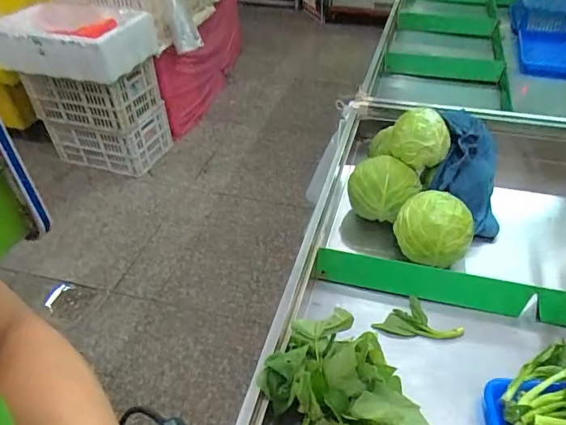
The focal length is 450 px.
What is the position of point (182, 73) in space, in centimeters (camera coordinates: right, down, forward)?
(-51.2, -71.2, 236.4)

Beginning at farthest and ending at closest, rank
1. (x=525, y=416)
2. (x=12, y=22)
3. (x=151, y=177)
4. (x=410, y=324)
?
1. (x=151, y=177)
2. (x=12, y=22)
3. (x=410, y=324)
4. (x=525, y=416)

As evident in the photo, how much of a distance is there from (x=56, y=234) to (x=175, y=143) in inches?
31.88

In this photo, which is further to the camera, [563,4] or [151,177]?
[151,177]

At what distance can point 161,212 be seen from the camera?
6.607 ft

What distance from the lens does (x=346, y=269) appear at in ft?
2.635

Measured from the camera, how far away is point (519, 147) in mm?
975

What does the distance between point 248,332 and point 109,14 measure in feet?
4.324

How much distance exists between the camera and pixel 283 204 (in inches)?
76.02

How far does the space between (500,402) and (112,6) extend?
1.892 m

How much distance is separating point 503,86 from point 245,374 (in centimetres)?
115.5

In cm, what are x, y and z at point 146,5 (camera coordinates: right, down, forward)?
(-59.0, -90.2, 201.9)

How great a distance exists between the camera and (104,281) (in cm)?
170.3

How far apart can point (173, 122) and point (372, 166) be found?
177.0 centimetres

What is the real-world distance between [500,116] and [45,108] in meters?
1.804

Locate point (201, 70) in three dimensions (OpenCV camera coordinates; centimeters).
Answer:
(-42.0, -73.0, 237.4)

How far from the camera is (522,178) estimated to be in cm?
97.9

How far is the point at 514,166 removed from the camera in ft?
3.197

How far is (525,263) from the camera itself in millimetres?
1185

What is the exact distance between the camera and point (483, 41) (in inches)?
57.20

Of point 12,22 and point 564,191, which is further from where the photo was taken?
point 12,22

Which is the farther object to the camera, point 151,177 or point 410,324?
point 151,177

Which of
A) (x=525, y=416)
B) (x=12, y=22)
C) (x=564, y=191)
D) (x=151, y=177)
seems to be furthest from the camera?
(x=151, y=177)
